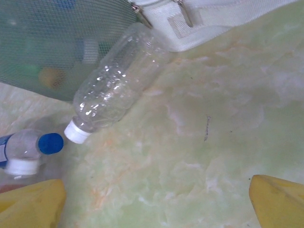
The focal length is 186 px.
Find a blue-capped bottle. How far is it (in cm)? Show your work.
Location: (26, 148)
Opposite edges: (28, 129), (32, 158)
Span in the image = √((32 − 28)² + (158 − 129)²) = 29 px
Actual span ≈ 4.3 cm
Depth = focal length × actual span / span in the image = 186 × 4.3 / 29 = 27.6 cm
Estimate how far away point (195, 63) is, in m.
0.225
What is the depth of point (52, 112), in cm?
33.7
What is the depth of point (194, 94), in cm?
21.4
